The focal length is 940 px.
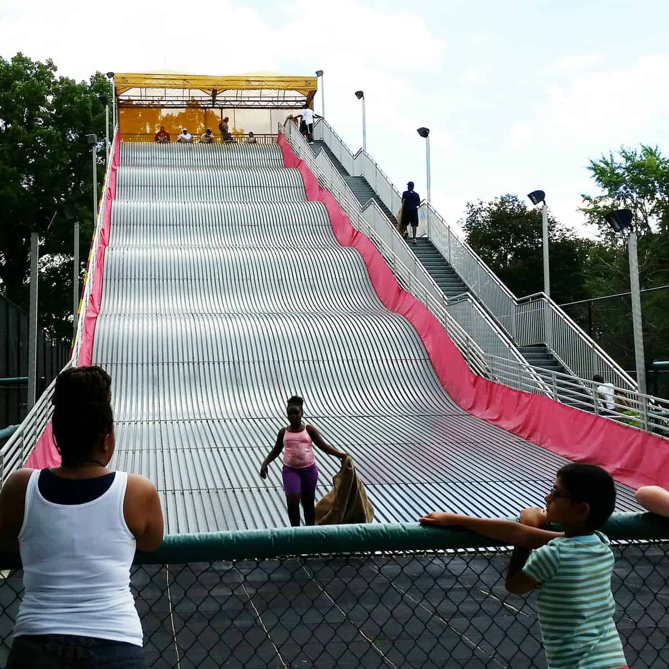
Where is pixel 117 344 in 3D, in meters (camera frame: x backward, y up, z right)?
(-18.91, -0.20, -4.36)

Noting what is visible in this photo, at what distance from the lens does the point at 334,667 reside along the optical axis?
5.70m

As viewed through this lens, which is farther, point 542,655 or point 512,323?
point 512,323

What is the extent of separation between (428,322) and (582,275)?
23.1 metres

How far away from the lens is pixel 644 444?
1127 cm

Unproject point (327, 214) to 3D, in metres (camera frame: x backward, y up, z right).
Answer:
(-28.59, 3.65, -0.21)

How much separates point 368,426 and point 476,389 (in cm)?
257

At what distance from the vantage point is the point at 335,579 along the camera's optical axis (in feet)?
25.6

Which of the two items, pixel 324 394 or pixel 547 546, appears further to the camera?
pixel 324 394

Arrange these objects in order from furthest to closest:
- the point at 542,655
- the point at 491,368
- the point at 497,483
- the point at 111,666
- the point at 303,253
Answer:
the point at 303,253
the point at 491,368
the point at 497,483
the point at 542,655
the point at 111,666

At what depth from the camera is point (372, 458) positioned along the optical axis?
12.8m

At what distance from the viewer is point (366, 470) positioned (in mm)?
12070

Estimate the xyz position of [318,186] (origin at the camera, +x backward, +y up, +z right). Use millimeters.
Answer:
(-30391, 4784, -514)

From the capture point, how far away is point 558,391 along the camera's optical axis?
58.5ft

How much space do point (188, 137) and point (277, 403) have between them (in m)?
24.7

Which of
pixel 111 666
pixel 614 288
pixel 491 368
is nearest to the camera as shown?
pixel 111 666

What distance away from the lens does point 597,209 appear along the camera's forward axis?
48219mm

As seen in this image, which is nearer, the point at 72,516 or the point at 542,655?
the point at 72,516

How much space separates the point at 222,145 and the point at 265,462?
103ft

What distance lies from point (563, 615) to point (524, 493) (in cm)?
783

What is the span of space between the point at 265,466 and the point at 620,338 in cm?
1240

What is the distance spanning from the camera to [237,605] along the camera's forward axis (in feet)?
22.7

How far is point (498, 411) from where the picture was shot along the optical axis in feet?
52.4
